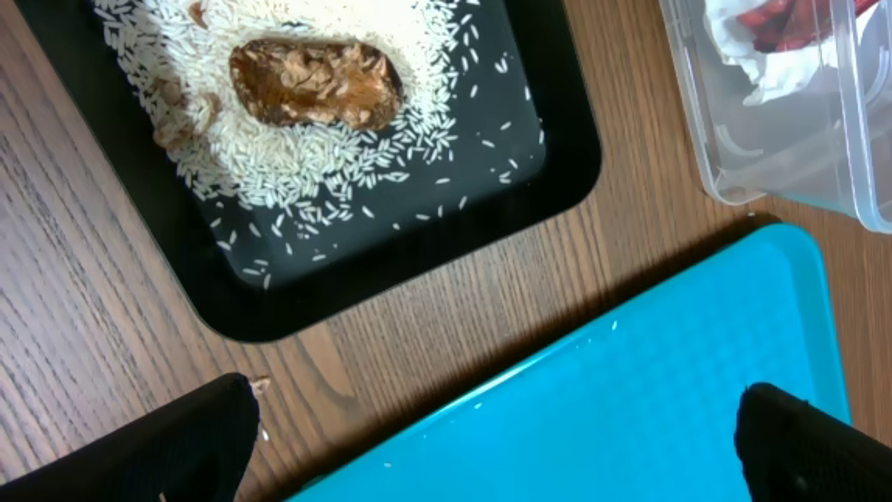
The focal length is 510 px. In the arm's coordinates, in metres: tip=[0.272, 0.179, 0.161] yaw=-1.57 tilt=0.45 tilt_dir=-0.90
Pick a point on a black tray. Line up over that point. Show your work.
Black tray: at (384, 255)
Spot straight below the gripper: (377, 233)
Offset right in the picture ≈ 0.003 m
Offset up in the picture ≈ -0.010 m
Picture right, in the arm's axes = (cos(yaw), sin(yaw)) = (cos(-1.57), sin(-1.57)) = (0.001, -1.000)
Picture up, in the arm's axes = (-sin(yaw), cos(yaw)) = (1.000, 0.001)
Move = offset right · picture right + offset up · picture up = 0.003 · (0.001, -1.000) + (-0.010) · (1.000, 0.001) = (-0.010, -0.003) m
New position = tip + move = (0.272, 0.179) + (-0.010, -0.003) = (0.262, 0.176) m
Distance to move = √((-0.010)² + (-0.003)²) = 0.010 m
Lined up before the move (within 0.02 m)? 0.010 < 0.02, so yes
